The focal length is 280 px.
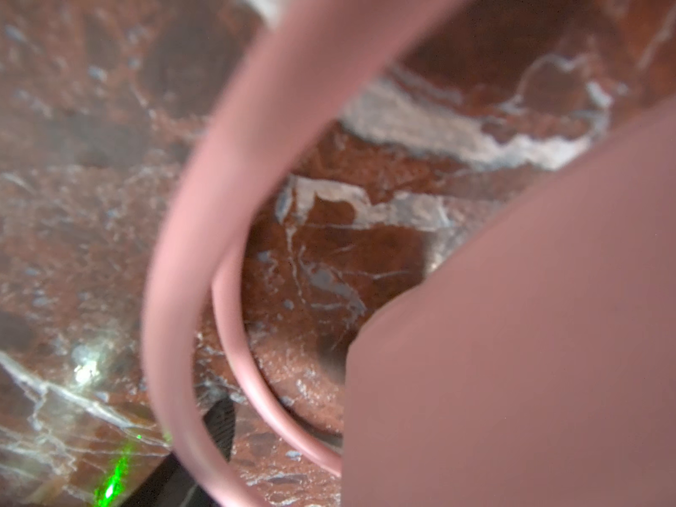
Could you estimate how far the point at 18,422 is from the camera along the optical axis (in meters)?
0.093

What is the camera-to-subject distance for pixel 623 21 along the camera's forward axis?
0.150 ft

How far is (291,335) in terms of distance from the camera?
0.259 ft

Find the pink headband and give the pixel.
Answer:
[188, 263]

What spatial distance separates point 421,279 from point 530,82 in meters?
0.042

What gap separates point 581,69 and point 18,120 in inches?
3.74

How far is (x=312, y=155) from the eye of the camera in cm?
5.3

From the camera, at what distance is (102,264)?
6.2 centimetres

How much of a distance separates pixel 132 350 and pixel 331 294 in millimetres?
58

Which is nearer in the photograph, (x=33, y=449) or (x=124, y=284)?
(x=124, y=284)

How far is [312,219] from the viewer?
0.060m

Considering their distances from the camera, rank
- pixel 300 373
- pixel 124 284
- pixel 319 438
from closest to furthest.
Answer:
1. pixel 124 284
2. pixel 300 373
3. pixel 319 438

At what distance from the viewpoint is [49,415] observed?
92mm

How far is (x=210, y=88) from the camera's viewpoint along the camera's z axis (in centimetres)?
4.6

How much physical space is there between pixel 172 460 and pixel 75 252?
52 mm

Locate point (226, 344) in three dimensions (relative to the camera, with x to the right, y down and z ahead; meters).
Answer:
(-0.030, 0.023, 0.076)

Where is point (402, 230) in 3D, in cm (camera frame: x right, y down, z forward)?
(1.4, -0.5, 6.3)
